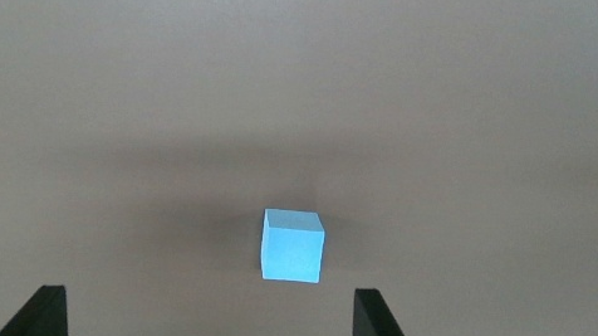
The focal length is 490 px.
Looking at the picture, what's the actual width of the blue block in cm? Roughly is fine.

6 centimeters

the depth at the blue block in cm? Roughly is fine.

52 centimeters

